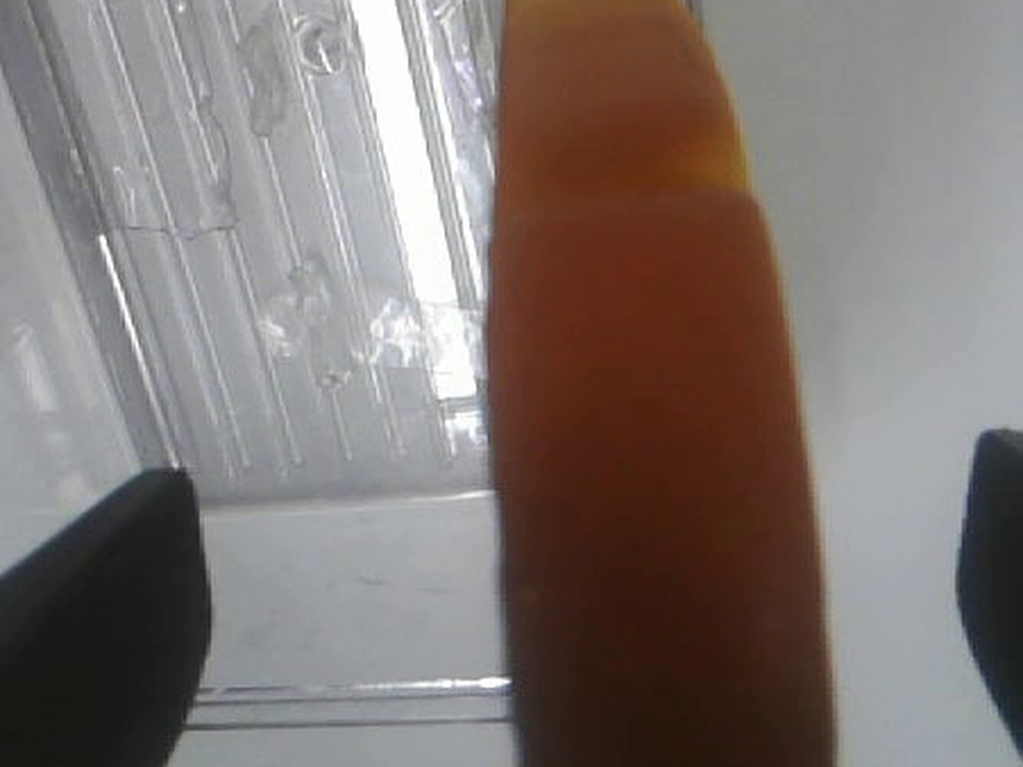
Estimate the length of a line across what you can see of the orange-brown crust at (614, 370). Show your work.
True span ≈ 2.0 cm
Edges: (487, 380), (793, 356)
Apparent span = √((793 - 487)² + (380 - 356)²) = 307 px
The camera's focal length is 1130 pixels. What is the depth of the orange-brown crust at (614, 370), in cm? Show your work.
Distance from the camera = focal length · true span / apparent span = 1130 · 2.0 / 307 = 7.4 cm
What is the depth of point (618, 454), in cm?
7.1
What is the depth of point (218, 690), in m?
0.26
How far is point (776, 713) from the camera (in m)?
0.07
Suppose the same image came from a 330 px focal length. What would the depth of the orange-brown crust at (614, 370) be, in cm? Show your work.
Distance from the camera = focal length · true span / apparent span = 330 · 2.0 / 307 = 2.1 cm
